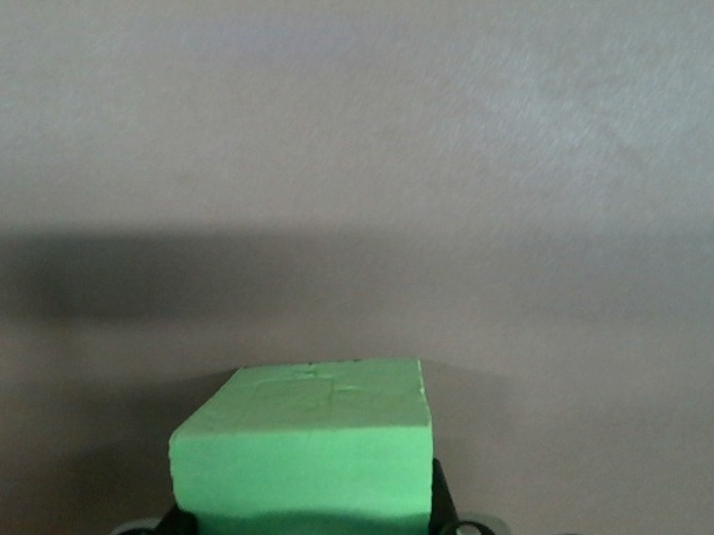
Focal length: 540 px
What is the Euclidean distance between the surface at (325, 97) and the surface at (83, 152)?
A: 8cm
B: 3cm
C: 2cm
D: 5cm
A
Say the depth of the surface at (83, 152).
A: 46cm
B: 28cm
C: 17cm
C
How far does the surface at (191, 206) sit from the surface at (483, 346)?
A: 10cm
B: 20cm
A
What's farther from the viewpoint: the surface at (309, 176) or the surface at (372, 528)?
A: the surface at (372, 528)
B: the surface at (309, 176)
B
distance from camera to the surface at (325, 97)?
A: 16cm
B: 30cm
A
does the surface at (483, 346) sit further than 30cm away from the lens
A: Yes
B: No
B
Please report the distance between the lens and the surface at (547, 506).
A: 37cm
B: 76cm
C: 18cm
C
